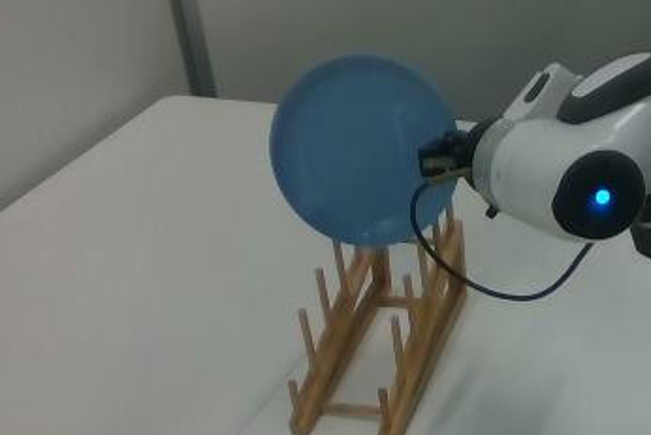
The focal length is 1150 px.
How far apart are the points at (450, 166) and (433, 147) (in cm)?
2.8
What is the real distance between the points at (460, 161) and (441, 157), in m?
0.033
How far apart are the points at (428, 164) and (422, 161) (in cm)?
0.6
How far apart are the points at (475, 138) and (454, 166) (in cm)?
4.9
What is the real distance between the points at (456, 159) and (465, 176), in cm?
2.2
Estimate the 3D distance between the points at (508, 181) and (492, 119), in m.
0.141
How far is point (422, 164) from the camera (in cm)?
108.4
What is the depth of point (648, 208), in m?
0.934
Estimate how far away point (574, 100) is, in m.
0.908
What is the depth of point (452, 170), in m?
1.072
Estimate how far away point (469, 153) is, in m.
1.027
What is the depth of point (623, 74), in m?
0.891
